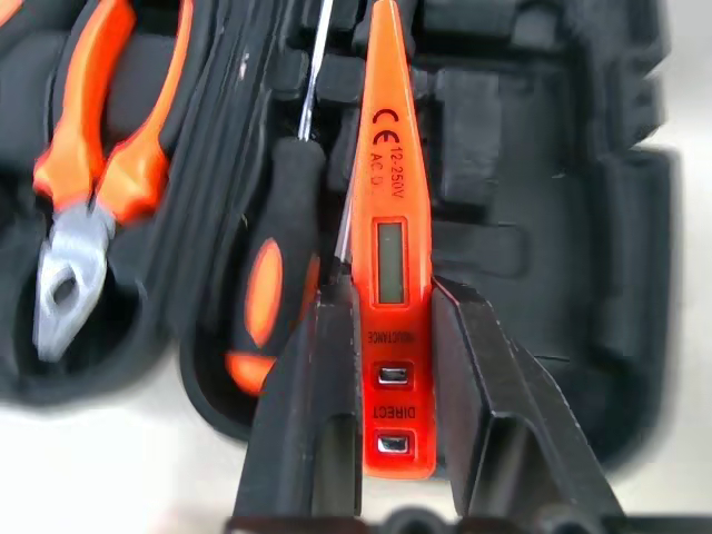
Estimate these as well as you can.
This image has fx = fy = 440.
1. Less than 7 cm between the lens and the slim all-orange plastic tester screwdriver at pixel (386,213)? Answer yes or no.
No.
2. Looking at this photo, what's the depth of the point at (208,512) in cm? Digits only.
11.7
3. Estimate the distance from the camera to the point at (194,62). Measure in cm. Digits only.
14.8
